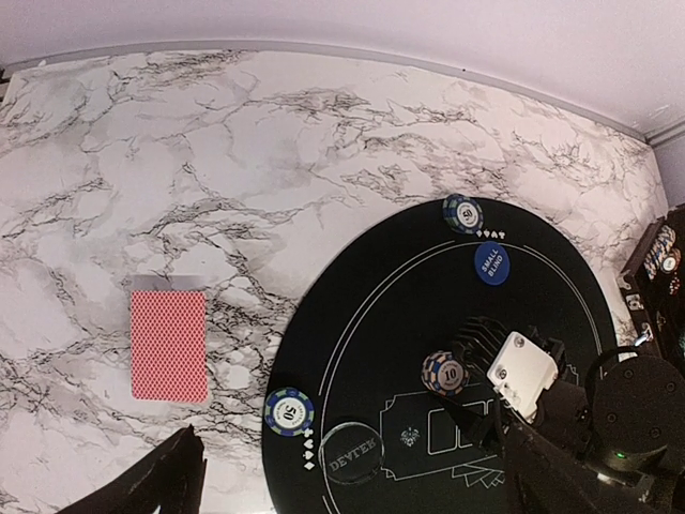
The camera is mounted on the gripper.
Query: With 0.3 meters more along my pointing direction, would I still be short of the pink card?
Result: No.
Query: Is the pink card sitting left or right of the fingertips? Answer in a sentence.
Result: Relative to the end effector, the pink card falls on the left.
